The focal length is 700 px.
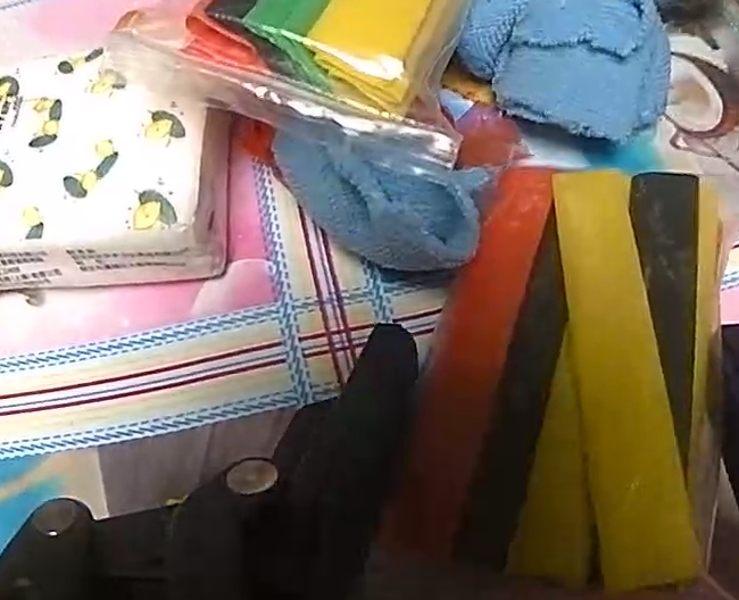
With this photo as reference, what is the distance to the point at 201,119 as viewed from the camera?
0.142 meters

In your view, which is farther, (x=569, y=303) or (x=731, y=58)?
(x=731, y=58)

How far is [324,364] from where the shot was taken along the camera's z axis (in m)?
0.144

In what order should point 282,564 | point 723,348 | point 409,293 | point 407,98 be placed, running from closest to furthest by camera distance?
point 282,564 → point 723,348 → point 407,98 → point 409,293

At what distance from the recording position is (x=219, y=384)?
0.143m

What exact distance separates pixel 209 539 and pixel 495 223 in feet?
0.240

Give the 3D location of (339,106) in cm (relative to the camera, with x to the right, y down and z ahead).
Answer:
(-0.6, -3.3, 11.7)

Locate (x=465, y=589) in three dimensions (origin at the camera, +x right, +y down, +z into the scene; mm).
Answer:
(15, 54, 123)

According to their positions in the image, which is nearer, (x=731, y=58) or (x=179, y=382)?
(x=179, y=382)

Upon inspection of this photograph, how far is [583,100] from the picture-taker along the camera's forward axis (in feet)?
0.480

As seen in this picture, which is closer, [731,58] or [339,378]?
[339,378]

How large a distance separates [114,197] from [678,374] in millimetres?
109

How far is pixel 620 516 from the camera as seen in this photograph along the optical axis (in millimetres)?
96

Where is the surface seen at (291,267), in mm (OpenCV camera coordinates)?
(-17, -7, 155)

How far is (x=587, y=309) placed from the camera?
0.107 m

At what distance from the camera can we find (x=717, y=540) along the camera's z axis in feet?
0.398

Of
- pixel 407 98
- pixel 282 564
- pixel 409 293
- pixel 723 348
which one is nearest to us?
pixel 282 564

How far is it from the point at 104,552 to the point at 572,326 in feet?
0.252

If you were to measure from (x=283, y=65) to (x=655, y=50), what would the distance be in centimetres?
9.0

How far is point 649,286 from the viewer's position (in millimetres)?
105

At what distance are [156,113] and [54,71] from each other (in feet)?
0.119

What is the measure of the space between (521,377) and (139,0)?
169mm

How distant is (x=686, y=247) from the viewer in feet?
0.348
